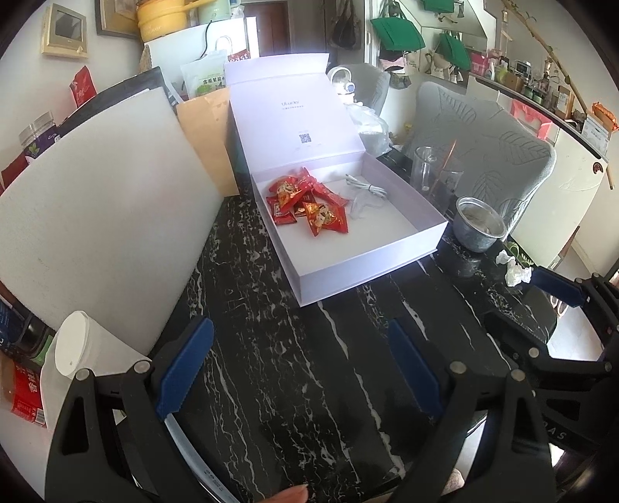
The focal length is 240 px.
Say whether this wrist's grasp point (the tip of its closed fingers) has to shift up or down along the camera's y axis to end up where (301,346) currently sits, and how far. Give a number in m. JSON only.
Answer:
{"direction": "down", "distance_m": 0.072}

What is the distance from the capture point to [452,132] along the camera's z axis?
494mm

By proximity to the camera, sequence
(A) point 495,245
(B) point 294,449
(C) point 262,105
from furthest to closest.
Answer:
1. (C) point 262,105
2. (A) point 495,245
3. (B) point 294,449

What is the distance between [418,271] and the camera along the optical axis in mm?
302

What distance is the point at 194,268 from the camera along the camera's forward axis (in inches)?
12.69

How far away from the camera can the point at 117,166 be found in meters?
0.186

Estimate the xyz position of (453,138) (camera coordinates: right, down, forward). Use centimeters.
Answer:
(41.1, -29.9, 49.4)

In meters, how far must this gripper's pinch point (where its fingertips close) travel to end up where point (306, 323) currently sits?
0.141

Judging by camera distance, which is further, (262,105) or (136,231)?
(262,105)

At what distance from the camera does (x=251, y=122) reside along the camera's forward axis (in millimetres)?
384

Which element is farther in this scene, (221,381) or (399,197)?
(399,197)

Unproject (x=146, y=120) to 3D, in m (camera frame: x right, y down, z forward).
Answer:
(-0.204, -0.169, 0.230)

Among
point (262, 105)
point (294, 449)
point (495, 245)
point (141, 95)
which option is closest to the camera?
point (294, 449)

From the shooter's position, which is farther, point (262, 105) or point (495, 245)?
point (262, 105)

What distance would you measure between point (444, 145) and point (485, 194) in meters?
0.179

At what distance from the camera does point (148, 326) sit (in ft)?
0.761

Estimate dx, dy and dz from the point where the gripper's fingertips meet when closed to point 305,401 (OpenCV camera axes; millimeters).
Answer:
(5, 117, 73)

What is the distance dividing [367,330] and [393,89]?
2.341 meters

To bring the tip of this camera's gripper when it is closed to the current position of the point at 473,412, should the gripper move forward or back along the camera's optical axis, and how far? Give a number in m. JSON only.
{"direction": "back", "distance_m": 0.088}

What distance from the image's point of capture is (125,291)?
202 millimetres

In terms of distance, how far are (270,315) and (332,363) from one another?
9.2 centimetres

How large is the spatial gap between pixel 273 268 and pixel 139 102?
0.971 ft

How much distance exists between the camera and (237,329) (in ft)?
0.850

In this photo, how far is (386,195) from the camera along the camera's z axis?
1.318 ft

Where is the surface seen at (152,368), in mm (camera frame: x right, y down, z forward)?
(-54, 43, 66)

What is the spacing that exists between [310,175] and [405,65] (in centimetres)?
202.5

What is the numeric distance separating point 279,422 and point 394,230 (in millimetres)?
307
